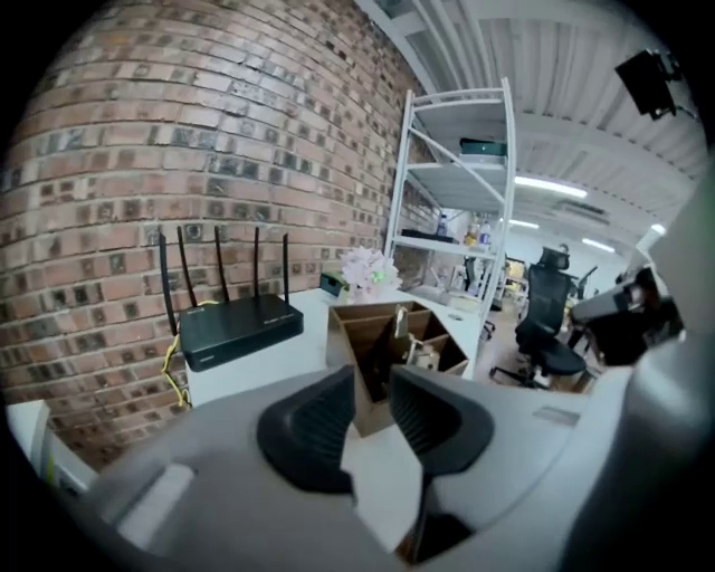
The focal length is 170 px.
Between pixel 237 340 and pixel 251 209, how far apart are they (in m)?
0.368

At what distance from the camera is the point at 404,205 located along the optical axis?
3.413 feet

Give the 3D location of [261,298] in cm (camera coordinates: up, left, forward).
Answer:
(-3.8, 26.7, 40.3)

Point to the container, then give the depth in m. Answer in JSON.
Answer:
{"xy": [374, 340], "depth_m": 0.263}

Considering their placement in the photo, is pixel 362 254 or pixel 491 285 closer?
pixel 362 254

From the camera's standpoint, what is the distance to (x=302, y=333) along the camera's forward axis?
368mm

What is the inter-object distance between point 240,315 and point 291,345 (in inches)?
4.97

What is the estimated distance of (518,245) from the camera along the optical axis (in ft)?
13.192

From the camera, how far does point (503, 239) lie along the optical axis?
58.0cm

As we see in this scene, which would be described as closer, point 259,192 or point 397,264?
point 259,192

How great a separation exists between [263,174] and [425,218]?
4.241 feet

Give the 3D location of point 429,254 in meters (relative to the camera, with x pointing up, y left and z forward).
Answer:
(0.314, -0.680, 1.658)

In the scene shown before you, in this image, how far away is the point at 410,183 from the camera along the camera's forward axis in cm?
102.8

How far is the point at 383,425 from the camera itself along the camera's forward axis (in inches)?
7.02

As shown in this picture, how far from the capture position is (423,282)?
5.681ft

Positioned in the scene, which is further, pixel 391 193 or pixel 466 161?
pixel 391 193

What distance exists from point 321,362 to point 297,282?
0.385 meters

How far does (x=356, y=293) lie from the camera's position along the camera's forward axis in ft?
1.327
